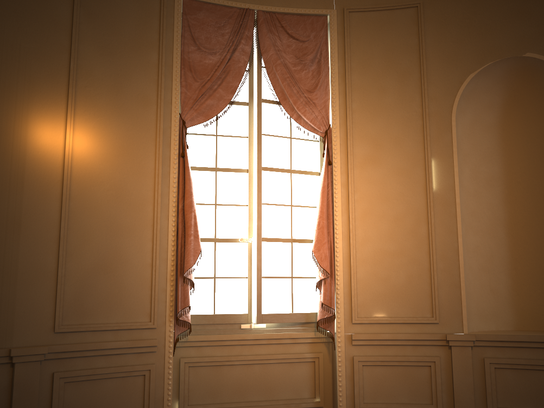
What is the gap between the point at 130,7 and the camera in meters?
4.00

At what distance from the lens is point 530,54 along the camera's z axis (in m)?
3.89

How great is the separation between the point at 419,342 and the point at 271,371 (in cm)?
126

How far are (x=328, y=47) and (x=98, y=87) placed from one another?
2081mm

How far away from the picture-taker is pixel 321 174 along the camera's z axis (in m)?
4.12

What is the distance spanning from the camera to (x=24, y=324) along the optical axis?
321 centimetres

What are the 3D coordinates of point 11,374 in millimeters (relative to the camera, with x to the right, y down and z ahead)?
(-1669, 1097, 3120)

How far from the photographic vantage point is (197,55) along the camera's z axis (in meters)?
4.14

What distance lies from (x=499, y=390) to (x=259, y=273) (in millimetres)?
2091

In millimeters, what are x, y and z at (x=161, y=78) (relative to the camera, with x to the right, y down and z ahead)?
(-891, -1010, 3990)

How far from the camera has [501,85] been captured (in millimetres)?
4221

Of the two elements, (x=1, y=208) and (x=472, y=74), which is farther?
(x=472, y=74)

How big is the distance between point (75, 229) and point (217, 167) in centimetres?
130

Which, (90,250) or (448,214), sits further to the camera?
(448,214)

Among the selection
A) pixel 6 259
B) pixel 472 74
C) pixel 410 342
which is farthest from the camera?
pixel 472 74

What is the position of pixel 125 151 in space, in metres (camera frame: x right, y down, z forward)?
(-1.13, -0.40, 3.78)

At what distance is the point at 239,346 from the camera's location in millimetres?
4010

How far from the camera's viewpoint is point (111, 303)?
3.54 meters

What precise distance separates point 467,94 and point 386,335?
86.6 inches

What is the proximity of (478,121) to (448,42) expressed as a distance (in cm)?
75

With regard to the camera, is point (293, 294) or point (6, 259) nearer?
point (6, 259)

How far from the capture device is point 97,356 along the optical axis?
11.3ft

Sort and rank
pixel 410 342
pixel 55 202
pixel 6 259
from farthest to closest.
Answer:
pixel 410 342 → pixel 55 202 → pixel 6 259
